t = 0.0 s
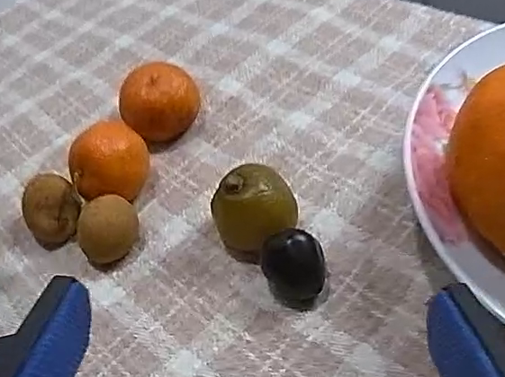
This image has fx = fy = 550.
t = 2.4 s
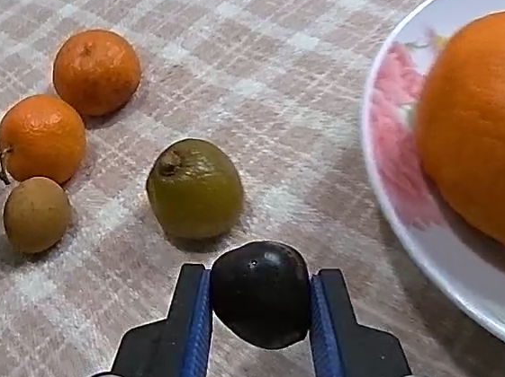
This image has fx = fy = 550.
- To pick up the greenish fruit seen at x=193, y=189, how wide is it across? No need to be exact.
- 31 mm
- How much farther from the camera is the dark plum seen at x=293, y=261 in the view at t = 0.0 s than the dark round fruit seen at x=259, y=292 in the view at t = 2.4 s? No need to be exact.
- 71 mm
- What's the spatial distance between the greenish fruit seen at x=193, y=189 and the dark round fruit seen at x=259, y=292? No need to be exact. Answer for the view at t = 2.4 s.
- 65 mm
